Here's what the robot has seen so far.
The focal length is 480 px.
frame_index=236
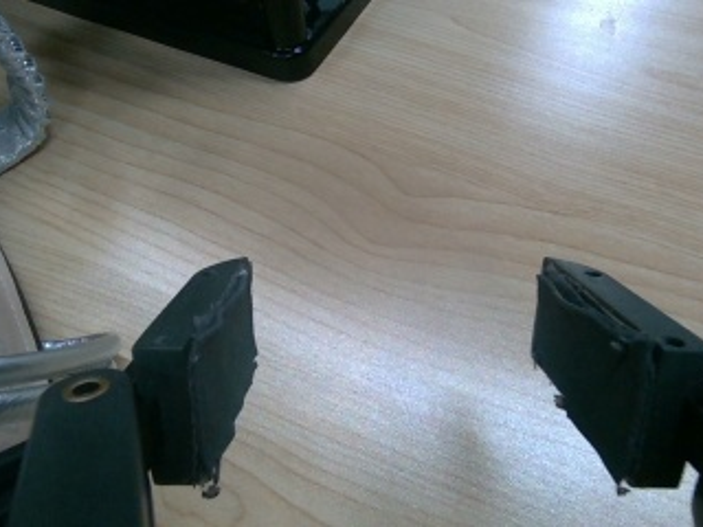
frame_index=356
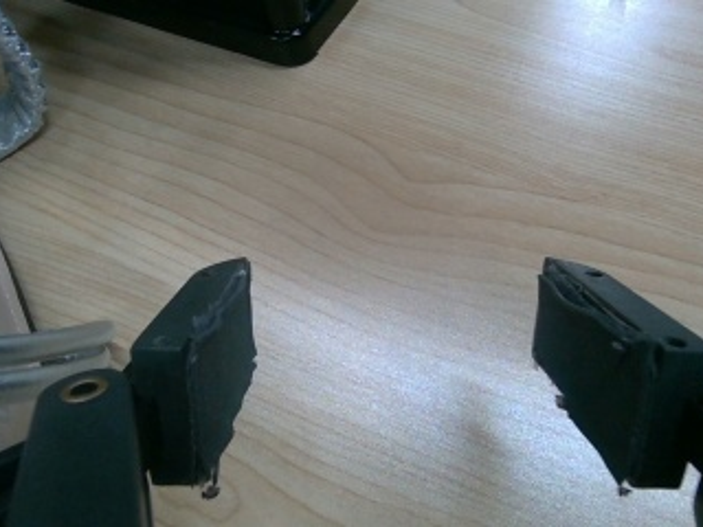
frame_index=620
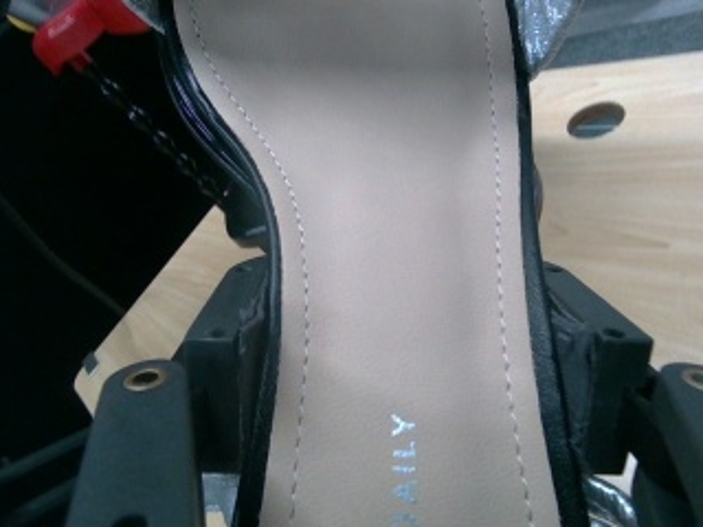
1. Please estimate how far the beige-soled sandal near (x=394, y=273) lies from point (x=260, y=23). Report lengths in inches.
Straight line: 2.0 inches.
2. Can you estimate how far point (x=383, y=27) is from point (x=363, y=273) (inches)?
Just about 1.8 inches.
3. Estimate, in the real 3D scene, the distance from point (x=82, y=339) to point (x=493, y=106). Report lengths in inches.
That's roughly 32.4 inches.
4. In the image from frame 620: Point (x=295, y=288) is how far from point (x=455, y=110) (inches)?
They're about 1.8 inches apart.
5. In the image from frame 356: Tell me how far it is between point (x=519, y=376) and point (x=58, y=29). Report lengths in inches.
approx 10.2 inches
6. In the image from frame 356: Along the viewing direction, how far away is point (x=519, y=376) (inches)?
Approximately 5.6 inches.
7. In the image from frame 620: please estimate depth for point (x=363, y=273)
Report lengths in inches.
3.4 inches, roughly.
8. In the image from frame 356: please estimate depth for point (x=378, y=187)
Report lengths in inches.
6.9 inches from the camera.
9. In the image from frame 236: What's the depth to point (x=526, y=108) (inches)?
7.9 inches.
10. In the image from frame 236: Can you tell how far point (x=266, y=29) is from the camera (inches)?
The depth is 8.1 inches.
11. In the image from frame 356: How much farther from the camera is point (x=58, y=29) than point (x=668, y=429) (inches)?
Roughly 6.4 inches farther from the camera.
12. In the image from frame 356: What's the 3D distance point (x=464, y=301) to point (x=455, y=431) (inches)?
That's roughly 1.6 inches.
